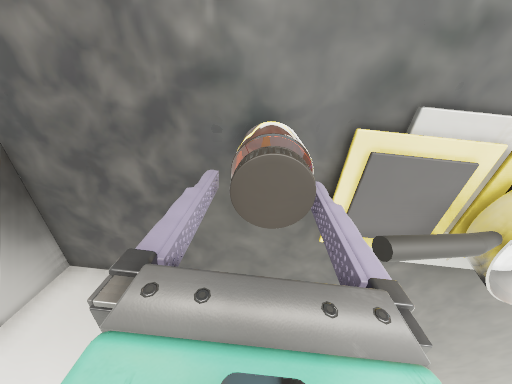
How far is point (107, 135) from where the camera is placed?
21.2cm

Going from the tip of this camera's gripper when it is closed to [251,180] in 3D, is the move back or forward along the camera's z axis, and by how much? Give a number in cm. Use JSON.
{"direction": "back", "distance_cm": 4.9}

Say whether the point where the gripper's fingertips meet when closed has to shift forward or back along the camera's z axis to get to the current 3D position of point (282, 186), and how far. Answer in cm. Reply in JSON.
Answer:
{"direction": "back", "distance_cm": 4.8}

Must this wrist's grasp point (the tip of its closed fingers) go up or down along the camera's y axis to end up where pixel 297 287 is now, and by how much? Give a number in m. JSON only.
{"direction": "down", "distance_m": 0.037}

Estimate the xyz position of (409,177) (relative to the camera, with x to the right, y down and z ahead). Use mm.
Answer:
(164, -15, 198)

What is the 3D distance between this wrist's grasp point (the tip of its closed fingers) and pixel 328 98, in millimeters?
108

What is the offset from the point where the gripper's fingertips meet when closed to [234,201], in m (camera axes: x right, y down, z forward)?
(-0.022, 0.014, -0.041)

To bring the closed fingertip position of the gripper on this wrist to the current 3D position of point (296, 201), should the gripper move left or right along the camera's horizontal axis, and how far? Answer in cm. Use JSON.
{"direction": "right", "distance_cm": 2.0}

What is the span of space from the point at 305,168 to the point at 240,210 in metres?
0.052

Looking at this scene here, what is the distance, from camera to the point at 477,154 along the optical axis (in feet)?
0.615

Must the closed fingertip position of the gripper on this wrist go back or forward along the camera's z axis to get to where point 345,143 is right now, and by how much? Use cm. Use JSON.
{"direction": "forward", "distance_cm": 3.4}

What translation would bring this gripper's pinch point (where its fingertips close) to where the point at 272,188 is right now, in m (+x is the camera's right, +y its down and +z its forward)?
(0.004, 0.005, -0.047)

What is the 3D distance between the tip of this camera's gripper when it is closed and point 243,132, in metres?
0.071

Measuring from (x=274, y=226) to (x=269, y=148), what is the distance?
0.184 feet

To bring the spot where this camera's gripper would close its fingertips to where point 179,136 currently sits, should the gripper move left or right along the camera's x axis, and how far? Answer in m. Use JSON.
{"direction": "left", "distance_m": 0.093}

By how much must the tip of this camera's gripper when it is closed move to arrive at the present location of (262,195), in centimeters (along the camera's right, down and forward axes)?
(-0.3, 0.9, -4.4)

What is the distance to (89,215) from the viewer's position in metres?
0.271

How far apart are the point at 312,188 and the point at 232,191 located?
0.172 feet

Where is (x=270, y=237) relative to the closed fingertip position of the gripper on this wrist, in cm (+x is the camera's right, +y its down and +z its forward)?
(1.4, 7.4, 10.3)

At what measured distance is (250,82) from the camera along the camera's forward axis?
0.180 m
